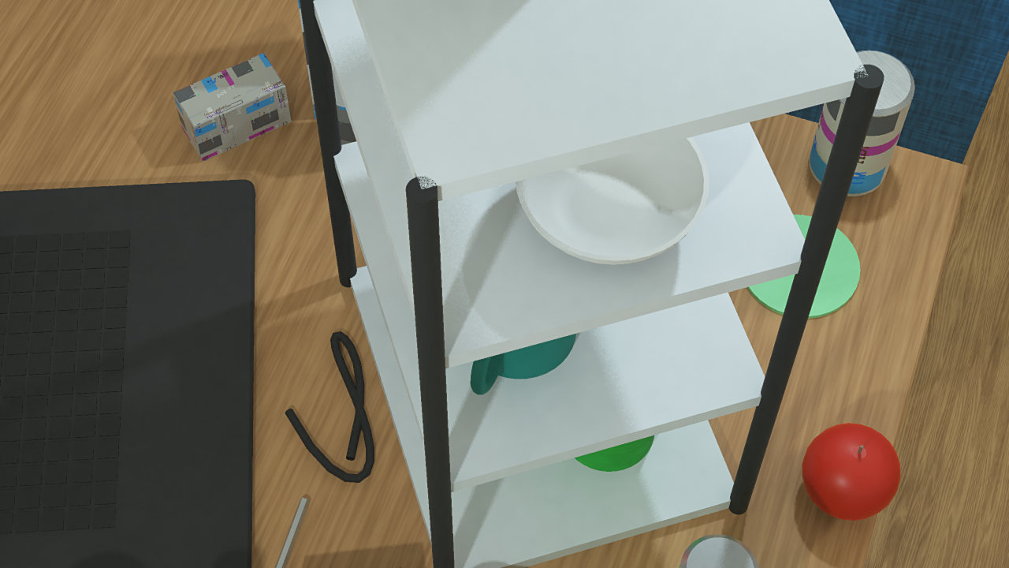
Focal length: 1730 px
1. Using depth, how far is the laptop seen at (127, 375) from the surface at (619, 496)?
The actual distance between the laptop seen at (127, 375) and the surface at (619, 496) is close to 0.40 m.
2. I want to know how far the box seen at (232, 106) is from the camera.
The box seen at (232, 106) lies at roughly 1.45 m from the camera.
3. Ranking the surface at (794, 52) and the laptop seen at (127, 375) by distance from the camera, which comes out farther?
Of the surface at (794, 52) and the laptop seen at (127, 375), the one farther from the camera is the laptop seen at (127, 375).
